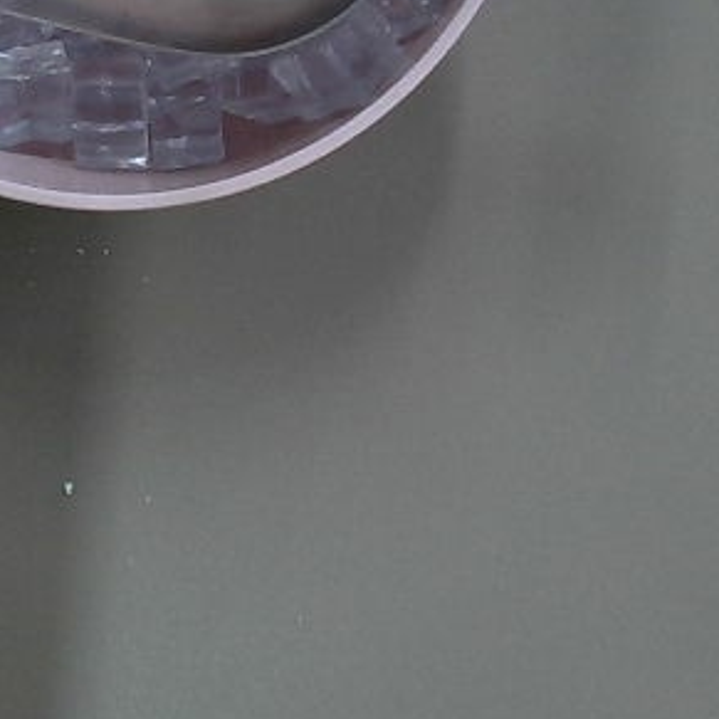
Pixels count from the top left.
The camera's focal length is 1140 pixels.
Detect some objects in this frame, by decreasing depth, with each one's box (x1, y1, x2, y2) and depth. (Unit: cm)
- clear ice cube: [72, 42, 148, 170]; 30.8 cm
- clear ice cube: [148, 57, 227, 170]; 30.6 cm
- clear ice cube: [225, 54, 299, 124]; 30.1 cm

